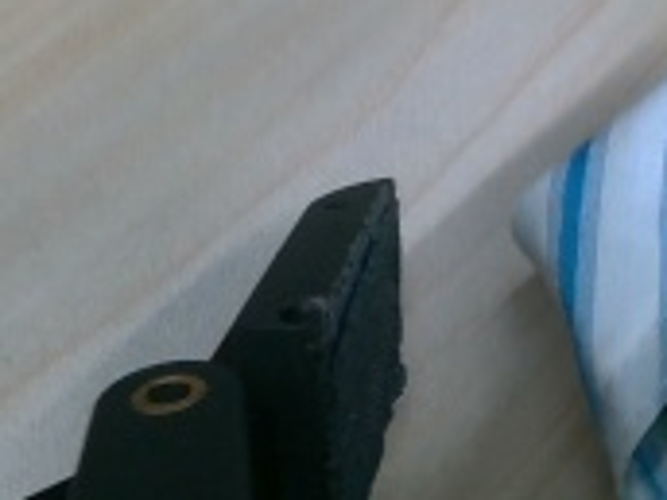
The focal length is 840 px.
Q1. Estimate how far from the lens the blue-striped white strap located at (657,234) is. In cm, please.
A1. 8.5cm

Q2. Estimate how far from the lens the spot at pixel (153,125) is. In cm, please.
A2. 12.7cm

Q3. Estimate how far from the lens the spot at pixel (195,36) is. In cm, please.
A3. 13.2cm

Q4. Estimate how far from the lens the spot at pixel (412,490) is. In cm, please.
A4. 10.7cm

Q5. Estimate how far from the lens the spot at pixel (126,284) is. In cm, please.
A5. 11.9cm

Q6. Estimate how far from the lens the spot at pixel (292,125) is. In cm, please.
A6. 12.6cm

